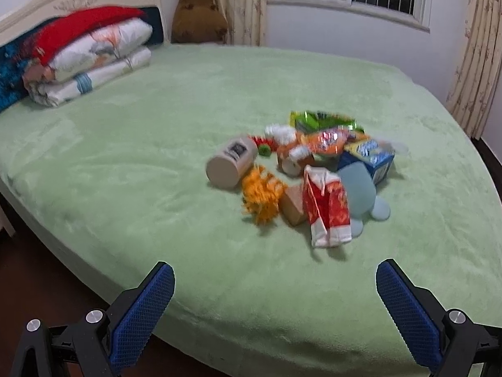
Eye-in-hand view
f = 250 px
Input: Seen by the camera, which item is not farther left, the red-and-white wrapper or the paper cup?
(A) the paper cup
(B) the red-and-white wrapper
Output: (B) the red-and-white wrapper
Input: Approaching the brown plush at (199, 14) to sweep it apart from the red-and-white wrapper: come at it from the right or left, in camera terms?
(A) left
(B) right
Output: (B) right
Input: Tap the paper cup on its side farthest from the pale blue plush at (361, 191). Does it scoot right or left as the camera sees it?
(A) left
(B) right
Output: (B) right
